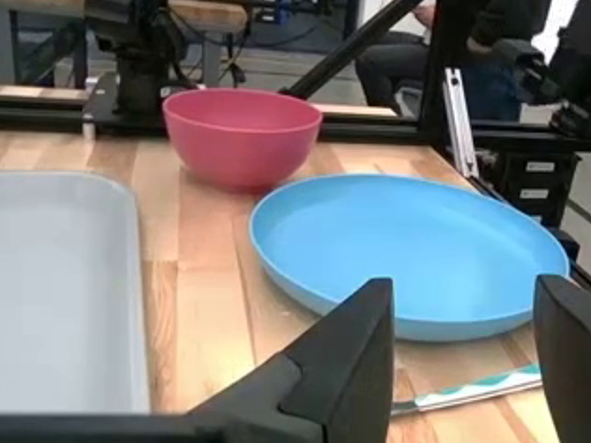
Pick the nearer of the spot at [27, 279] and the spot at [416, 331].
Answer: Looks like the spot at [416, 331].
Pick the nearer of the spot at [247, 120] and the spot at [294, 425].
Answer: Looks like the spot at [294, 425].
Pick the nearer of the spot at [72, 434] and the spot at [324, 152].
Answer: Looks like the spot at [72, 434].
Range to the spot at [423, 270]? Roughly is fine.
Answer: Approximately 0.49 meters.
